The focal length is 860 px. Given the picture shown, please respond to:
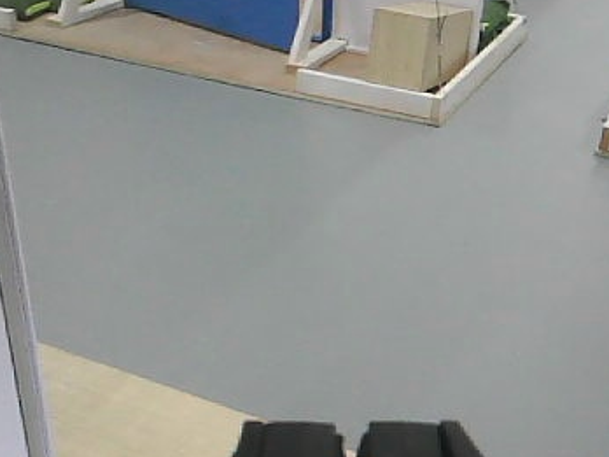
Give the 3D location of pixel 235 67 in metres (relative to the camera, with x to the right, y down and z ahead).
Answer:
(-0.257, -0.602, 3.280)

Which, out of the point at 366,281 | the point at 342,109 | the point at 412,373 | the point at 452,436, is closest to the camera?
the point at 452,436

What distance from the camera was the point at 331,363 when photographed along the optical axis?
68.38 inches

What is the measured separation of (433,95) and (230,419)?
1.62 m

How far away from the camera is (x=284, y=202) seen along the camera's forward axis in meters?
2.35

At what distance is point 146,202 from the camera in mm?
2334

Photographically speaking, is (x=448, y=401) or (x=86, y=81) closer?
(x=448, y=401)

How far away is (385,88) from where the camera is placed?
2934mm

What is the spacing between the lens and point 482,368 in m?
1.74

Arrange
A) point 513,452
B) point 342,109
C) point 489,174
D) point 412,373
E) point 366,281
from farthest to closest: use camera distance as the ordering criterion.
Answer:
point 342,109
point 489,174
point 366,281
point 412,373
point 513,452

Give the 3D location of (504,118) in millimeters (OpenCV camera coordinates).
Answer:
(686, -378, 2950)

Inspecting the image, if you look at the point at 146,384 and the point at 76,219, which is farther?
the point at 76,219

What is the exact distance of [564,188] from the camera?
2477mm

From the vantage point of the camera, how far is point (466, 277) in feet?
6.68

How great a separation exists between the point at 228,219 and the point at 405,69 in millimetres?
1005

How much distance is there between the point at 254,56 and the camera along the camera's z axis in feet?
11.18

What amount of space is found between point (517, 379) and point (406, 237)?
58.9 centimetres

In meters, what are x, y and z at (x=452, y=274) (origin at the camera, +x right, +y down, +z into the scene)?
(0.353, 0.109, 2.049)

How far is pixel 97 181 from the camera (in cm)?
244.5

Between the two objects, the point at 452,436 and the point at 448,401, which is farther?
the point at 448,401

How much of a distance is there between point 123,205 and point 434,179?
0.88 meters

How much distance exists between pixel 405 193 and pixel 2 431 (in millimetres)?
1702

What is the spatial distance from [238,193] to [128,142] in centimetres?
47.9
